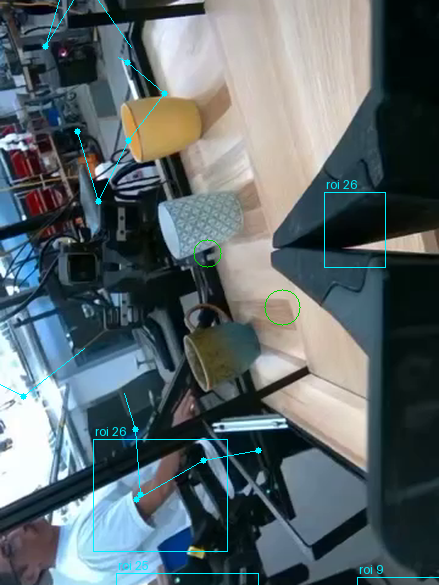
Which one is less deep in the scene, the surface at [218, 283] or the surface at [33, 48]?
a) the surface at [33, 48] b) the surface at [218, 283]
b
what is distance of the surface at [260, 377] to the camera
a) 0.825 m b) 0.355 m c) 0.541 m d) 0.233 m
a
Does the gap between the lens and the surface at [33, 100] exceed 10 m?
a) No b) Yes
a
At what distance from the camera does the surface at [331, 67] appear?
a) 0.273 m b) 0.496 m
a
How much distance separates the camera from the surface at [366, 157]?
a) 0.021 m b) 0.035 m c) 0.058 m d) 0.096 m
c
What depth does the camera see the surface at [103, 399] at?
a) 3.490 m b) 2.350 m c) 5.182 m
c
